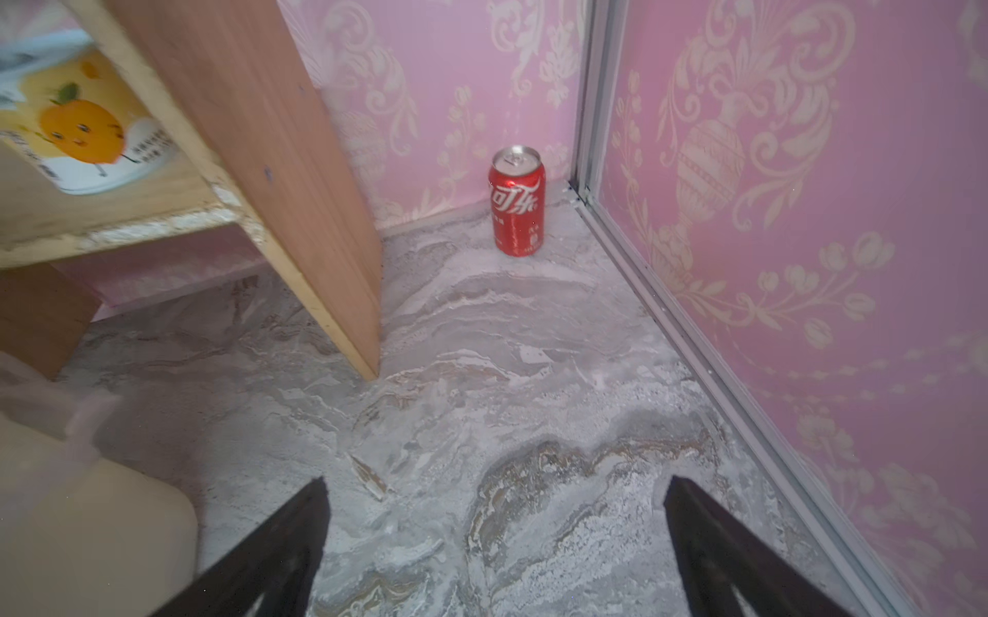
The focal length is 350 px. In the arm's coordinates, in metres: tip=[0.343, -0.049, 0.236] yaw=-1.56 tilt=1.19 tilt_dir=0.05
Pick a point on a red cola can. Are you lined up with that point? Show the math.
Red cola can: at (516, 176)
Where the gripper would land, going straight down: (523, 584)
Error right in the picture ≈ 0.010 m (as if seen from straight overhead; perspective puts the point's pixel left of the landing spot)
Error up in the picture ≈ 0.315 m
Picture right, in the arm's axes = (cos(yaw), sin(yaw)) = (cos(-1.56), sin(-1.56)) = (0.011, -1.000)
Picture up, in the arm's axes = (-sin(yaw), cos(yaw)) = (1.000, 0.011)
Move = error right · picture right + error up · picture up = 0.010 · (0.011, -1.000) + 0.315 · (1.000, 0.011) = (0.315, -0.007) m
Target = tip + move = (0.343, -0.049) + (0.315, -0.007) = (0.658, -0.056) m
Length of the move = √(0.315² + (-0.007)²) = 0.315 m
Lined up (within 0.02 m)? 0.315 ≥ 0.02, so no
